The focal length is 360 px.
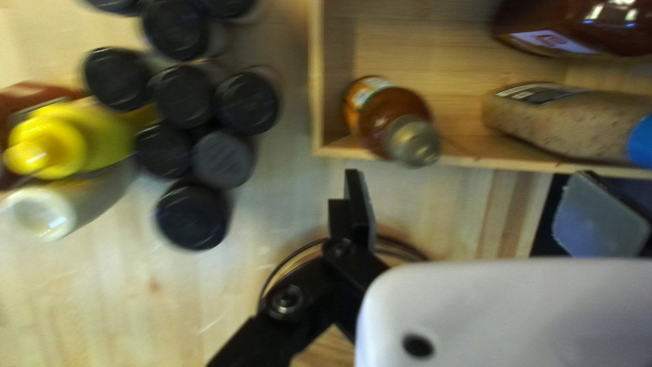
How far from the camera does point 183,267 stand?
42.2 cm

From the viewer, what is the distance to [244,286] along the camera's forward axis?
0.438 m

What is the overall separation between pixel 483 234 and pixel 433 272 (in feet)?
1.315

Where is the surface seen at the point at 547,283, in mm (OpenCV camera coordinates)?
(47, 22, 74)

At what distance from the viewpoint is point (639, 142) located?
0.219 metres

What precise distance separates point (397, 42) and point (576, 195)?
9.61 inches

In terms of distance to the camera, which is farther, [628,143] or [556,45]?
[556,45]

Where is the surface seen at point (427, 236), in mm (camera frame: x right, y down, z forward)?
(130, 70, 431)

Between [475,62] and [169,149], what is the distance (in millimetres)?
293

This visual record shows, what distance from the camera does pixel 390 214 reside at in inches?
16.39

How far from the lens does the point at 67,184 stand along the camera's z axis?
0.825 feet

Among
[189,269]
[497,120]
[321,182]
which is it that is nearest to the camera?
[497,120]

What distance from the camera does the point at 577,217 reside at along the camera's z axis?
0.139m

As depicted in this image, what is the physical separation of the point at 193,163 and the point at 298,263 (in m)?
0.188

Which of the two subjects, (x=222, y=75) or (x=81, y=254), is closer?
(x=222, y=75)

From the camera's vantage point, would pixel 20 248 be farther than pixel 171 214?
Yes

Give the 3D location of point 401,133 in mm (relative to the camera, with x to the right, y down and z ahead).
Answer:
(50, -28, 220)

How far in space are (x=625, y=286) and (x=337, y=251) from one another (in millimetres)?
66

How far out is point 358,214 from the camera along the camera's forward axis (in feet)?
0.378

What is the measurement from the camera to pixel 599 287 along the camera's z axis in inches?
2.89

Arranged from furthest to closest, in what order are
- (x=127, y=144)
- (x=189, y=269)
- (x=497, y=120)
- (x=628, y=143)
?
(x=189, y=269)
(x=497, y=120)
(x=127, y=144)
(x=628, y=143)

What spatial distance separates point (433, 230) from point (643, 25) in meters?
0.270

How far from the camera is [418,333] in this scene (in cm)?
6.7
